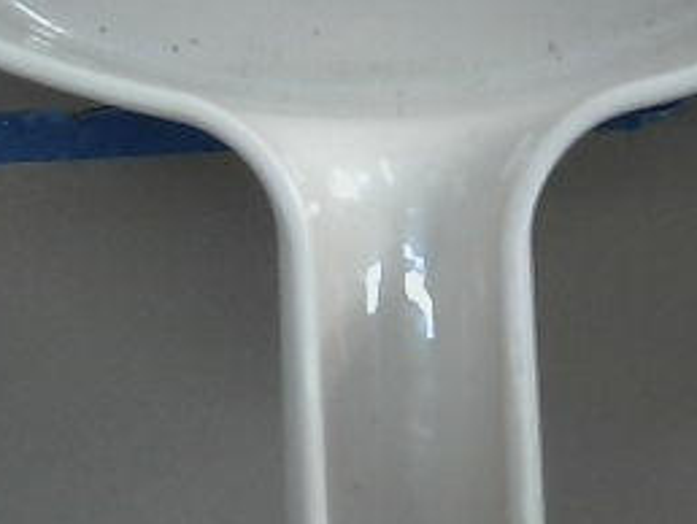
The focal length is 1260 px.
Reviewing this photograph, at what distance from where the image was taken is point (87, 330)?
0.25 m

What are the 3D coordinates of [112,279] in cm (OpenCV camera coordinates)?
(-4.7, 0.3, 24.8)

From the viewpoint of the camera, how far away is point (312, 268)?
0.14 m

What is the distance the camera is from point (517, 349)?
14.0 cm

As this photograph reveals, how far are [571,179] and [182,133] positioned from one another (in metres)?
0.08

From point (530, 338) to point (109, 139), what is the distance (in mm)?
128

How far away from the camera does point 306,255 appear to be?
0.460ft

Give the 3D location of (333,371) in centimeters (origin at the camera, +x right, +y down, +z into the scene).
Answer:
(-0.2, 1.2, 14.0)

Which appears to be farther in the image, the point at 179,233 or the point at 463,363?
the point at 179,233

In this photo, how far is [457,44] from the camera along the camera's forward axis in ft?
0.65

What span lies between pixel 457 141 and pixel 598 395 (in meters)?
0.12

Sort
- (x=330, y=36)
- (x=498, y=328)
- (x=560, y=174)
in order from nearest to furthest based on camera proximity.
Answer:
(x=498, y=328)
(x=330, y=36)
(x=560, y=174)

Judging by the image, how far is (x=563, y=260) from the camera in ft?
0.81

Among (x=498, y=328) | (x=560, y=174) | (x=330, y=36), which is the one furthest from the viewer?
(x=560, y=174)

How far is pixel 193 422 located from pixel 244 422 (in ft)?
0.03

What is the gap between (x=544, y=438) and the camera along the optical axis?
9.86 inches

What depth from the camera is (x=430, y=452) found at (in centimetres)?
13.9

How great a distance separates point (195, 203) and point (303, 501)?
0.12 metres

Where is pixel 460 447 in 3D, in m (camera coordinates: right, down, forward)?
(0.012, 0.021, 0.139)

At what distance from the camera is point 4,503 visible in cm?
25.3

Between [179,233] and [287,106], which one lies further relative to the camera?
[179,233]

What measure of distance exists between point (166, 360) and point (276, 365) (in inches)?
0.87
